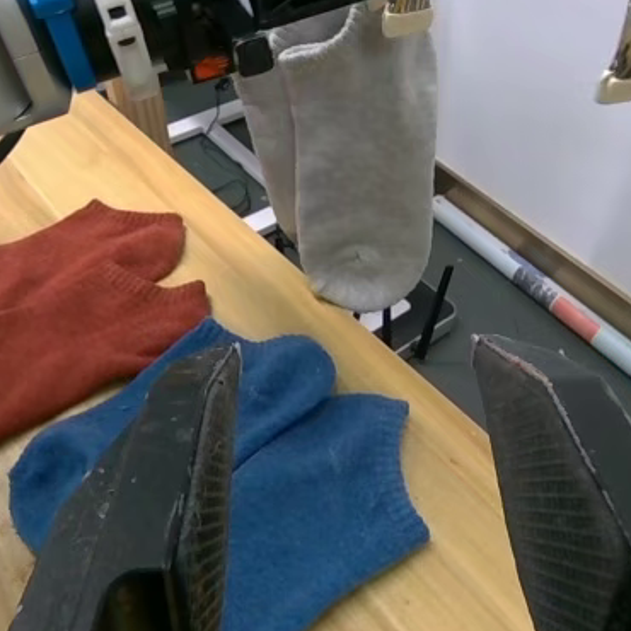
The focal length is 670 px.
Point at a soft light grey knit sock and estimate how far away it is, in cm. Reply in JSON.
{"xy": [362, 87], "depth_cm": 31.6}
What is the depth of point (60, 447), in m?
0.33
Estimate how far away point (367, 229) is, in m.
0.37
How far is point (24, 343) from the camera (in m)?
0.39
